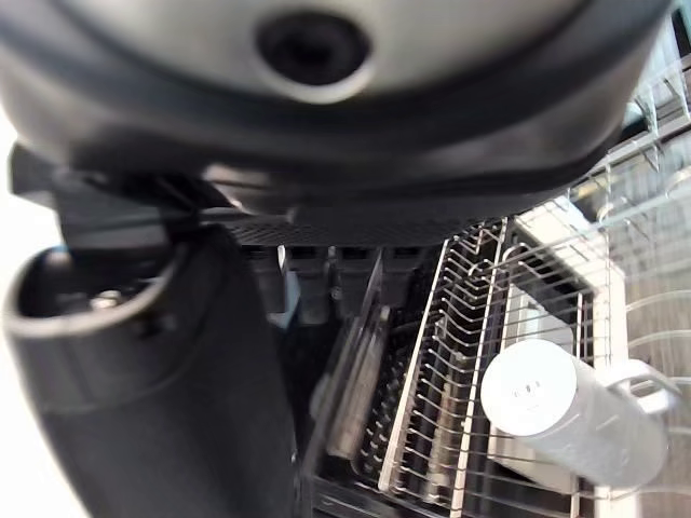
Give me the range from the camera to the spot at pixel (219, 304). Report lengths in millimetres. Use a full sentence.
Answer:
The camera sees the spot at pixel (219, 304) at a depth of 65 mm.
dist the spot at pixel (219, 304) to the spot at pixel (245, 405)? Report lengths in millimetres. Use a full sentence.
Answer:
Going straight from the spot at pixel (219, 304) to the spot at pixel (245, 405) covers 23 mm.
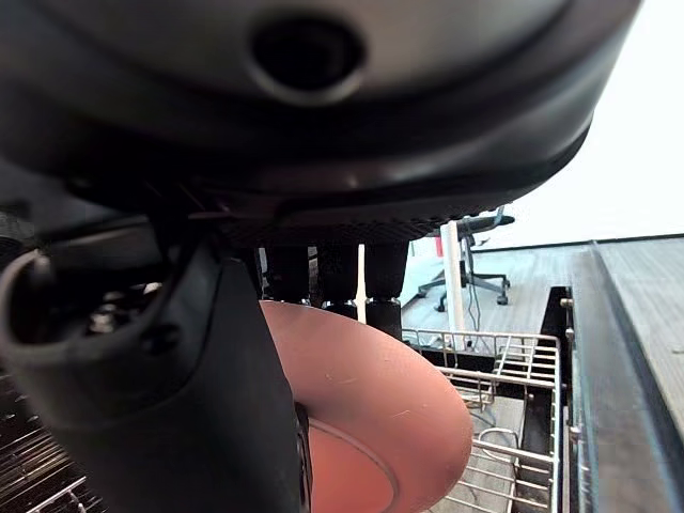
Give me the range from the camera to the spot at pixel (384, 456). Report lengths in millimetres. Use a full sentence.
Answer:
The camera sees the spot at pixel (384, 456) at a depth of 129 mm.
dist the spot at pixel (670, 278) to the spot at pixel (78, 331)? Report lengths in millimetres. Use a full sentence.
Answer:
Going straight from the spot at pixel (670, 278) to the spot at pixel (78, 331) covers 1657 mm.
